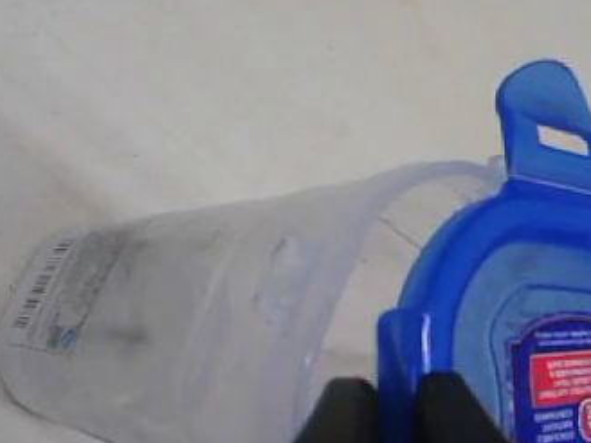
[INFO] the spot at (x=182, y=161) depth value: 12.7 inches
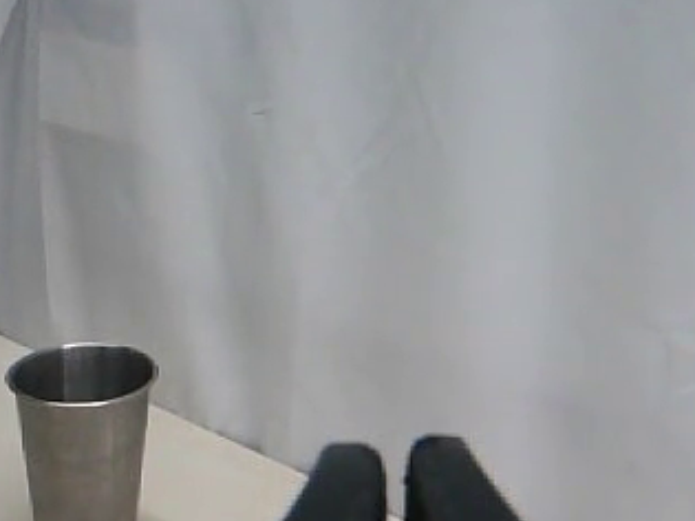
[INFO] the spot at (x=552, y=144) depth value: 25.3 inches
